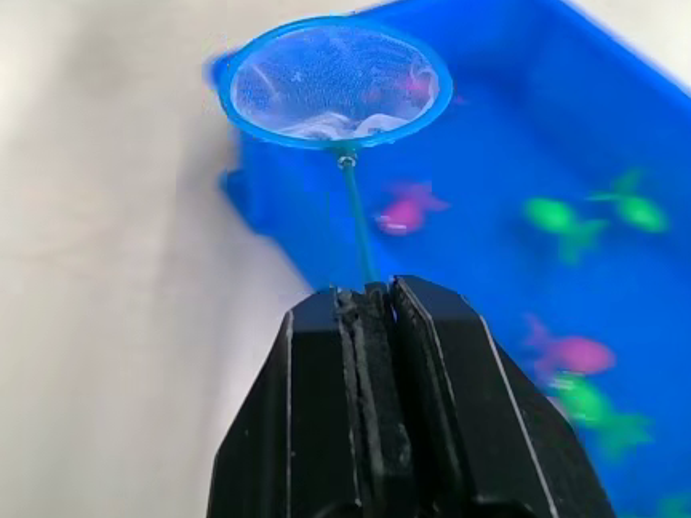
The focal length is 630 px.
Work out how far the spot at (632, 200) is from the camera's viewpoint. It's about 13.2 inches away.
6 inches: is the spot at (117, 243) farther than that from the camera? yes
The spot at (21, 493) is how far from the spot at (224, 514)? I'd say 8.8 inches.
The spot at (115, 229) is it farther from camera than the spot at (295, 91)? yes
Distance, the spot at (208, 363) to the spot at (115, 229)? Estimated: 3.6 inches.
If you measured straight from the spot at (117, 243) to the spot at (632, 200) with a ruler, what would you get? Somewhere around 10.5 inches.
